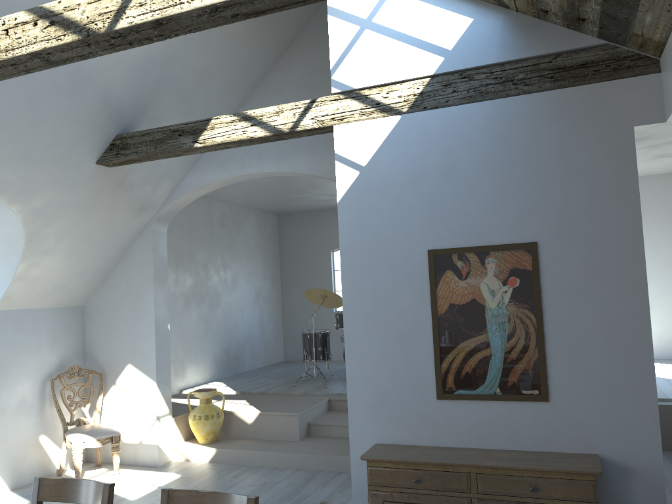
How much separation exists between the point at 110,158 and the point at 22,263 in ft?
4.65

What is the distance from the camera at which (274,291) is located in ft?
37.6

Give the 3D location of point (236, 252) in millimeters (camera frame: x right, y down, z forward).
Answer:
(-1746, 17, 10219)

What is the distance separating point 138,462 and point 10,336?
1.94 m

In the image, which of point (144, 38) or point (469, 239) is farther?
point (469, 239)

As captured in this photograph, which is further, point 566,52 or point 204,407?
point 204,407

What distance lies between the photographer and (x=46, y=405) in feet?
20.7

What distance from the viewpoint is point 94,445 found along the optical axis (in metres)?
6.03

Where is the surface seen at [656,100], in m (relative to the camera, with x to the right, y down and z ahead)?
(2.01, -0.95, 3.65)

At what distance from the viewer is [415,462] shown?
373cm

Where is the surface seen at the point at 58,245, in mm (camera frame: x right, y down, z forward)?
(-2759, -62, 5790)

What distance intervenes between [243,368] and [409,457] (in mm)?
6708

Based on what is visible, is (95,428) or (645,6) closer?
(645,6)

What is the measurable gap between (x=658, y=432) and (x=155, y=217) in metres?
5.24

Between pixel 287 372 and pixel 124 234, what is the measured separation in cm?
436

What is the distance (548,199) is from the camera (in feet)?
12.6

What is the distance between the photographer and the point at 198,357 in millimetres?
8948

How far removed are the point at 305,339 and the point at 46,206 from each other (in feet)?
15.1

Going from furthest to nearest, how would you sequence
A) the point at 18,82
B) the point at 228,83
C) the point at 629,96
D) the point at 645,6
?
1. the point at 228,83
2. the point at 18,82
3. the point at 629,96
4. the point at 645,6

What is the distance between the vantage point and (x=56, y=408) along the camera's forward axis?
6289mm

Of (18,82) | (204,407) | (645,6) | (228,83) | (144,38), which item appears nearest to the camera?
(144,38)

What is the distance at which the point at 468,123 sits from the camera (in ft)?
13.4

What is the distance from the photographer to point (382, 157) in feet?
14.1
